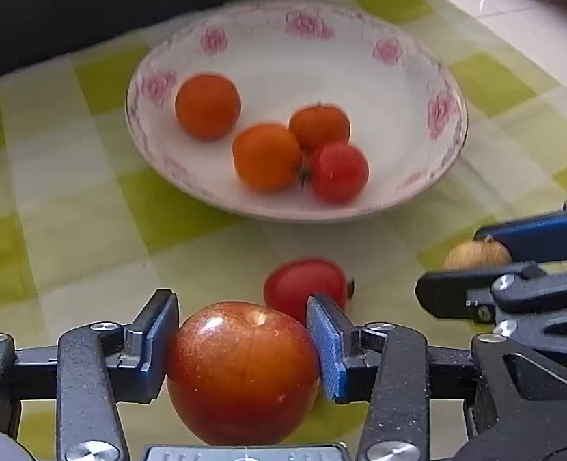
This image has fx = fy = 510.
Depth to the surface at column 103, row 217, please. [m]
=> 0.241 meters
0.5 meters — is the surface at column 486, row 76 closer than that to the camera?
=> yes
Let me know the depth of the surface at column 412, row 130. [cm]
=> 27.1 centimeters
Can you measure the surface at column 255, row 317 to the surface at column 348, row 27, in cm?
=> 24.1 centimeters
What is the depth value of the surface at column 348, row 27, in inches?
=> 12.0 inches
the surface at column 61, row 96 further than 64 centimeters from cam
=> no
